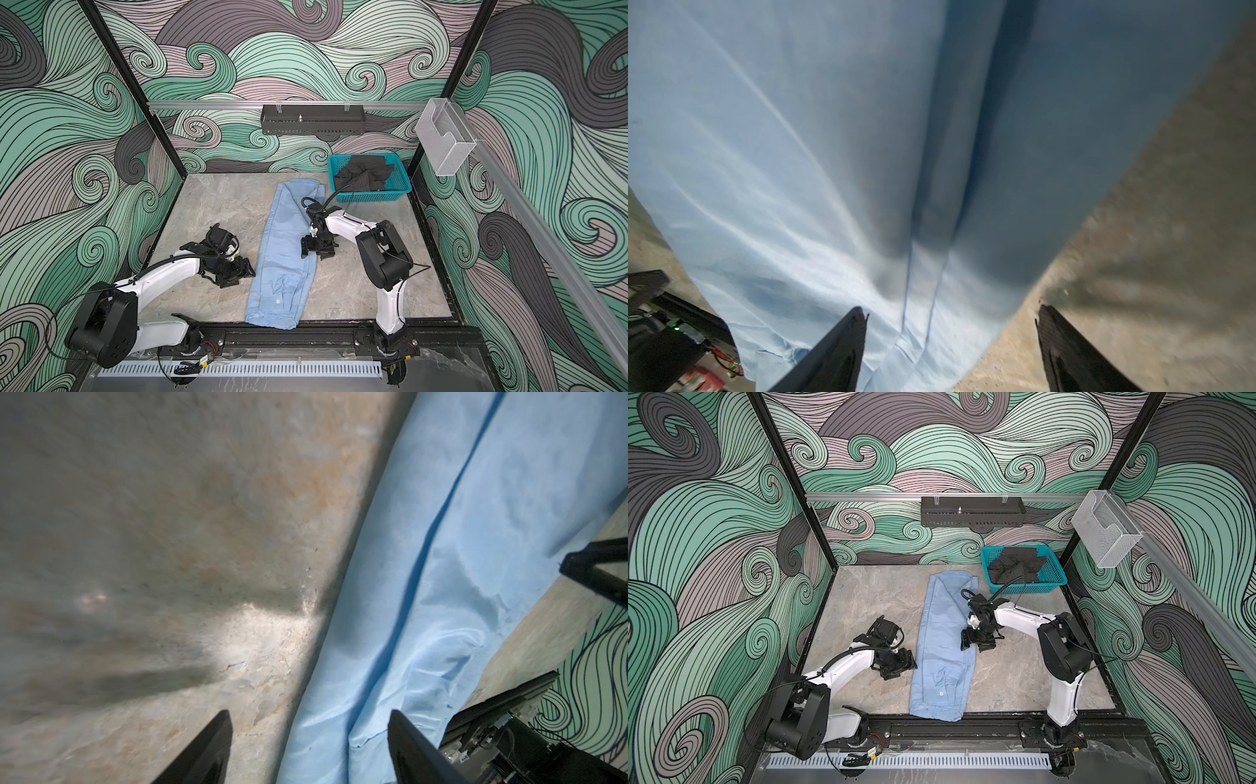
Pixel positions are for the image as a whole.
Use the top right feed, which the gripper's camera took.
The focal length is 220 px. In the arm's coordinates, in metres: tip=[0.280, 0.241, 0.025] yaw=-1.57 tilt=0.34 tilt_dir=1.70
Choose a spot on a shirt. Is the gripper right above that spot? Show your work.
Shirt: at (798, 153)
Where the gripper would land: (957, 291)
Offset right in the picture ≈ -0.054 m
Offset up in the picture ≈ 0.063 m
Picture right, in the arm's axes = (cos(yaw), sin(yaw)) = (cos(-1.57), sin(-1.57)) = (0.001, -1.000)
Picture up, in the arm's axes = (-sin(yaw), cos(yaw)) = (1.000, 0.001)
Move = offset right × picture right + offset up × picture up = -0.054 × (0.001, -1.000) + 0.063 × (1.000, 0.001) = (0.063, 0.054) m
Goal = tip + move = (0.280, 0.241) + (0.063, 0.054) = (0.343, 0.295) m
Distance to move = √(0.063² + 0.054²) = 0.083 m
Lined up (within 0.02 m)? 0.083 ≥ 0.02, so no
